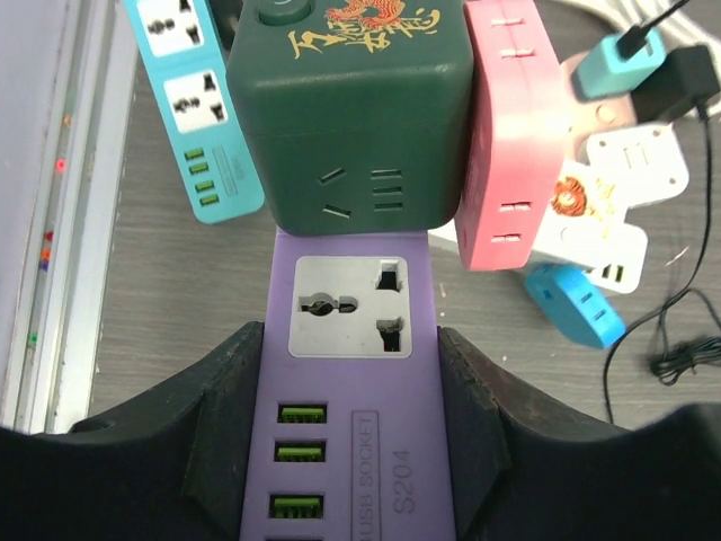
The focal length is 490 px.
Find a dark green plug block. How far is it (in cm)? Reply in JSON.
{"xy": [350, 68], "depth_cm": 9.6}
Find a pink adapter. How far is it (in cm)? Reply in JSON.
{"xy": [519, 129], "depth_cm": 9.1}
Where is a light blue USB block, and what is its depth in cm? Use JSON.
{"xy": [610, 76], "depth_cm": 31.9}
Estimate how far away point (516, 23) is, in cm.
10.3
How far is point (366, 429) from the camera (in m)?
0.12
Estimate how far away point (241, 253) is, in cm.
35.8
